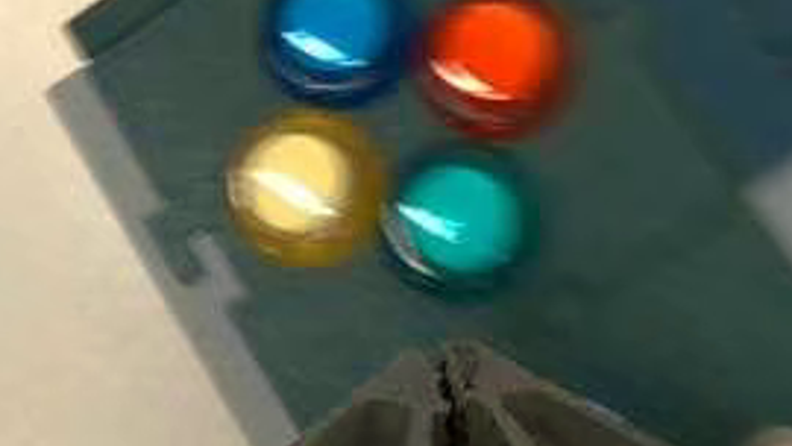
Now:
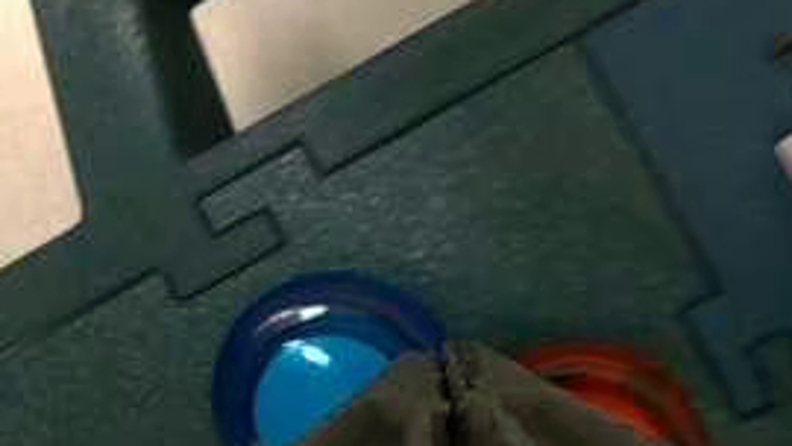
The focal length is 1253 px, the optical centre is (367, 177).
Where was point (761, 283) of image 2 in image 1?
out of view
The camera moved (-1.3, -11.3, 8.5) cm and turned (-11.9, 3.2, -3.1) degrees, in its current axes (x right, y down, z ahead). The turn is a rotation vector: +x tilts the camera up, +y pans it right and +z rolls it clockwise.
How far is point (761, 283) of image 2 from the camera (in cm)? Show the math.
Same point in image 1: out of view, so can't triangulate
Depth ~ 15.7 cm
